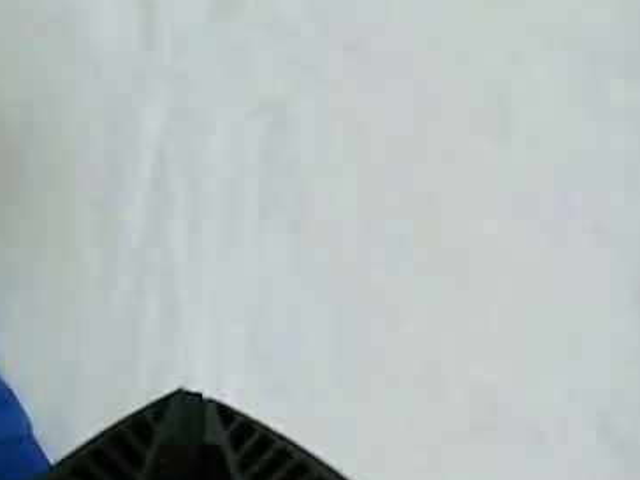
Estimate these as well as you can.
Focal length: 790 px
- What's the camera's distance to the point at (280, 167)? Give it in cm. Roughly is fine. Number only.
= 20
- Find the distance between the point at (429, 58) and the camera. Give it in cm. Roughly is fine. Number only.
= 20
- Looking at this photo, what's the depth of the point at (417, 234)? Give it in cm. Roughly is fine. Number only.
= 20
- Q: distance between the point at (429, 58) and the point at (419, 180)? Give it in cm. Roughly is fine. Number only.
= 3
